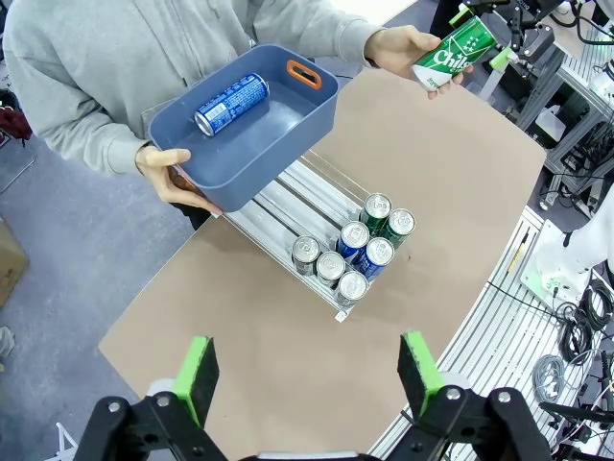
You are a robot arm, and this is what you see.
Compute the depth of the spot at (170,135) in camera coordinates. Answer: 54.0cm.
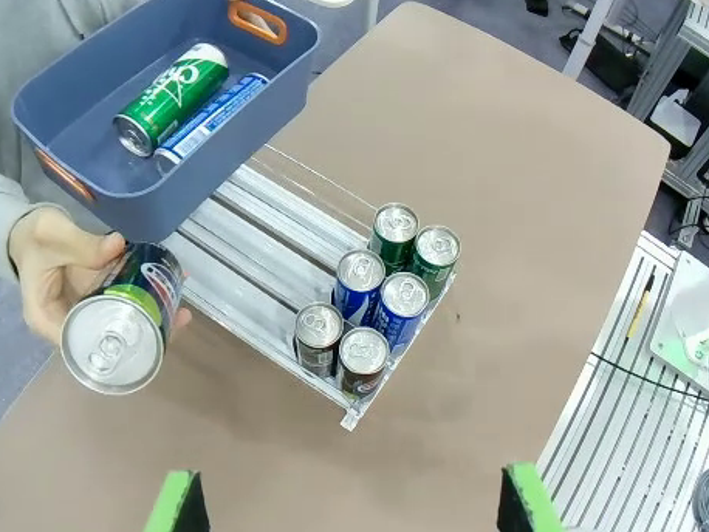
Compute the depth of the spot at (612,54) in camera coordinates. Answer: 236.9cm.
